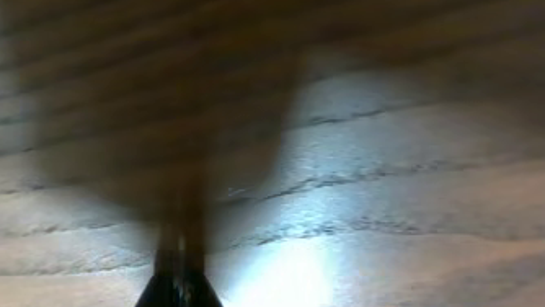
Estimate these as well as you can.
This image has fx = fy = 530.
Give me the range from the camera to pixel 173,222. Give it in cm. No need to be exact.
9 cm
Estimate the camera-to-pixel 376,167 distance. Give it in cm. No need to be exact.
8 cm
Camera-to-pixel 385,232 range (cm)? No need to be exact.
9 cm
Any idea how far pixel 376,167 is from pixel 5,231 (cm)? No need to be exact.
6 cm
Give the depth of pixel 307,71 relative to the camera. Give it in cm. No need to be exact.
7 cm
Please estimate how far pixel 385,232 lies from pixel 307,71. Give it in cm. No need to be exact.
3 cm
